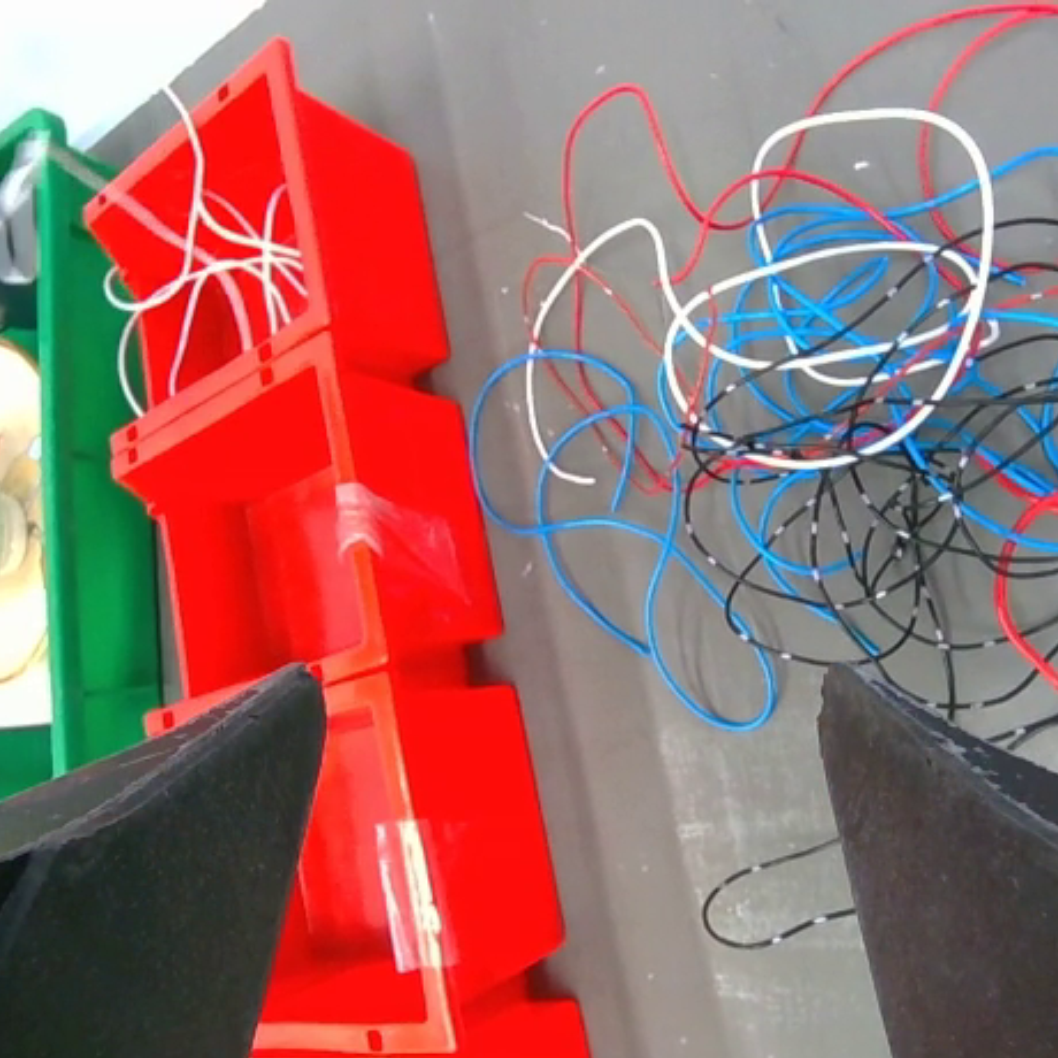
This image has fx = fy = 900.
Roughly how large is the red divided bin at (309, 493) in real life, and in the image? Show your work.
Actual size: about 11.9 cm
Edge pixels: (266, 364), (348, 674)
Apparent size = sqrt((348 - 266)^2 + (674 - 364)^2) = 321 px
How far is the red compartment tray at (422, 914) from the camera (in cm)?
29.3
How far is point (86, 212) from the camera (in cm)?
40.5
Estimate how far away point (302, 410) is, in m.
0.353
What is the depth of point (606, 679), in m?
0.339
